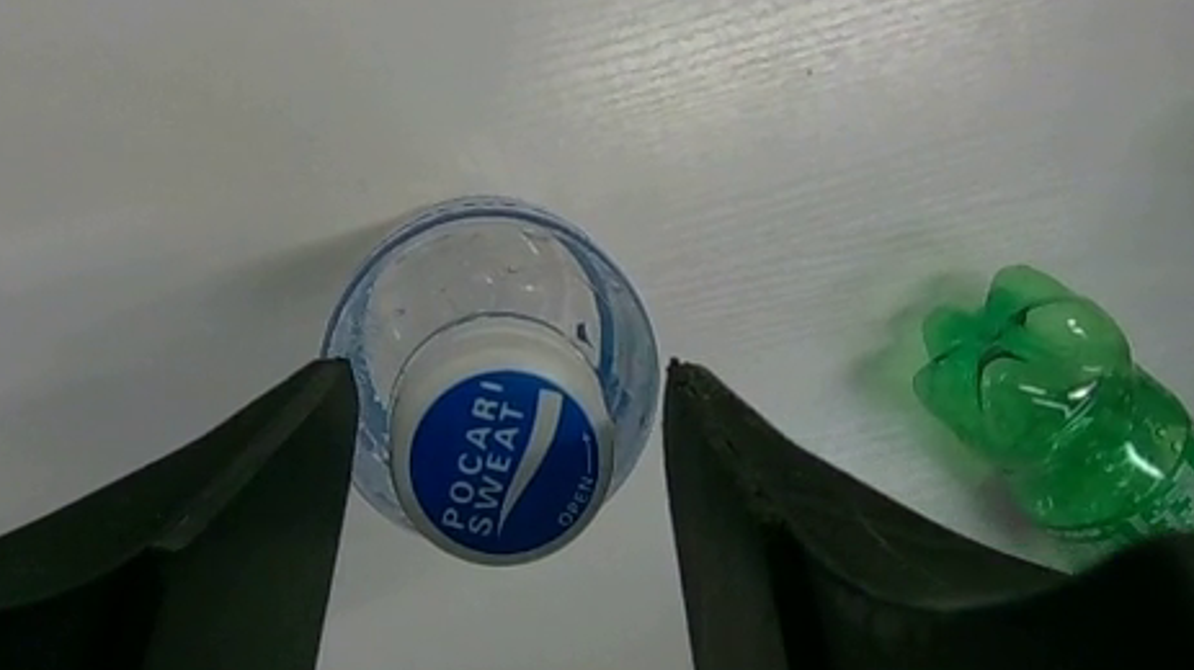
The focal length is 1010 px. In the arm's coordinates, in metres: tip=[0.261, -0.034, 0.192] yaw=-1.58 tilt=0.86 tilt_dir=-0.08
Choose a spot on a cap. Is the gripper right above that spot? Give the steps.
Cap: at (504, 441)
Spot straight below the gripper: (500, 381)
Error right in the image ≈ 0.000 m
Error up in the image ≈ -0.004 m
Image right, in the arm's axes = (cos(yaw), sin(yaw)) = (cos(-1.58), sin(-1.58)) = (-0.009, -1.000)
Image up, in the arm's axes = (-sin(yaw), cos(yaw)) = (1.000, -0.009)
Move = error right × image right + error up × image up = 0.000 × (-0.009, -1.000) + (-0.004) × (1.000, -0.009) = (-0.004, 0.000) m
Goal = tip + move = (0.261, -0.034) + (-0.004, 0.000) = (0.257, -0.034) m
Distance to move = √((-0.004)² + 0.000²) = 0.004 m
Lined up (within 0.02 m)? 0.004 < 0.02, so yes
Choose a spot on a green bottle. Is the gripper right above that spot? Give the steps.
Green bottle: at (1032, 377)
Spot straight below the gripper: (500, 381)
Error right in the image ≈ 0.164 m
Error up in the image ≈ -0.021 m
Image right, in the arm's axes = (cos(yaw), sin(yaw)) = (cos(-1.58), sin(-1.58)) = (-0.009, -1.000)
Image up, in the arm's axes = (-sin(yaw), cos(yaw)) = (1.000, -0.009)
Move = error right × image right + error up × image up = 0.164 × (-0.009, -1.000) + (-0.021) × (1.000, -0.009) = (-0.022, -0.164) m
Goal = tip + move = (0.261, -0.034) + (-0.022, -0.164) = (0.239, -0.198) m
Distance to move = √((-0.022)² + (-0.164)²) = 0.165 m
Lined up (within 0.02 m)? 0.165 ≥ 0.02, so no
